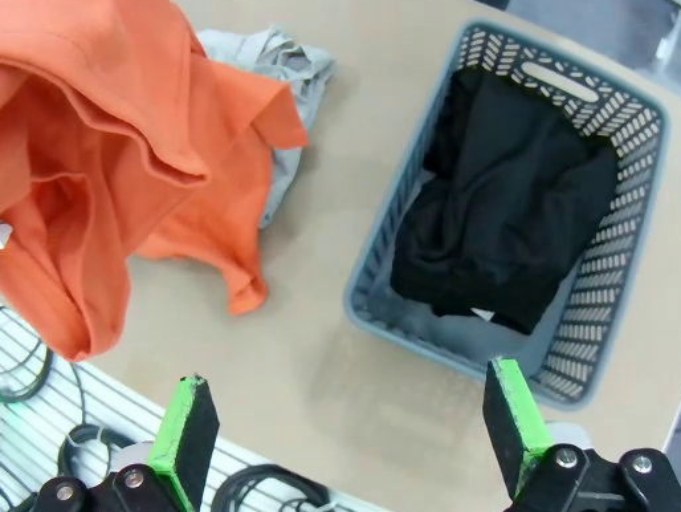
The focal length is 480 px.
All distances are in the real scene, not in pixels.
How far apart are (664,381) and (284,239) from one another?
18.25 inches

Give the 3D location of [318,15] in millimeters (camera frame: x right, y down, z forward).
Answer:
(-29, -299, 551)

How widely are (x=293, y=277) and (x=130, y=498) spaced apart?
1.400 feet

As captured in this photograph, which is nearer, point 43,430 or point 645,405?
point 645,405

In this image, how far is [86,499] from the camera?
0.084 m

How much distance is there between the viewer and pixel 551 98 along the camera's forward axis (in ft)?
1.503

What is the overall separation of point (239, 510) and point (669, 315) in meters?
0.620

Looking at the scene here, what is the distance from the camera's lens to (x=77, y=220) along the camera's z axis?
0.184 metres

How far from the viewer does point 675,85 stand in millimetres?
1295

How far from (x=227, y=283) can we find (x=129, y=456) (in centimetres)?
41.7

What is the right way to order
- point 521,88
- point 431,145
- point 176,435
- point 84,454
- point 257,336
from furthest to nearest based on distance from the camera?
point 84,454 > point 257,336 > point 431,145 > point 521,88 > point 176,435

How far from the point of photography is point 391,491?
470 mm

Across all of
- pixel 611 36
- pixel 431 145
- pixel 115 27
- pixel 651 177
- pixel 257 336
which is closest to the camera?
pixel 115 27

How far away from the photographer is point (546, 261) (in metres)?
0.391

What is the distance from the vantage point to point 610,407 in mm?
457

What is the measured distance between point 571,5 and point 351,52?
1.404 m

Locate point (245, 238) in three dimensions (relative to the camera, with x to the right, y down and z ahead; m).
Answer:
(-0.095, -0.018, 0.477)

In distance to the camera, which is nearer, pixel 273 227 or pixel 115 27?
pixel 115 27

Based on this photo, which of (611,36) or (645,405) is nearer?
(645,405)

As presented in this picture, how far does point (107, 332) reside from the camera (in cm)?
20.1

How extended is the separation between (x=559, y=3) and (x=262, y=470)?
1730 mm

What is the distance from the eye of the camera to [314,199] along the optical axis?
1.701ft

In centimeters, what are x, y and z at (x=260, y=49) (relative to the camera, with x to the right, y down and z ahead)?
(-9.4, -23.9, 52.3)
